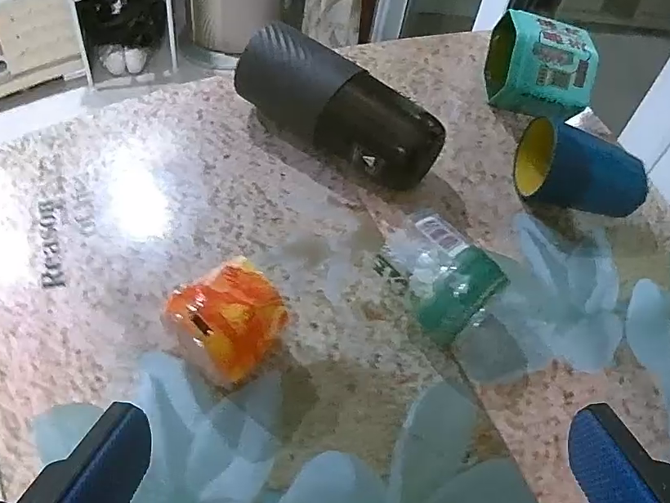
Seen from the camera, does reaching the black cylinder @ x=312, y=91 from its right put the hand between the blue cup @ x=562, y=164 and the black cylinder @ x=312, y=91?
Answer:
Yes.
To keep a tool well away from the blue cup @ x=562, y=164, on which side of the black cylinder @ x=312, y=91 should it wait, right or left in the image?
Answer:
Left.
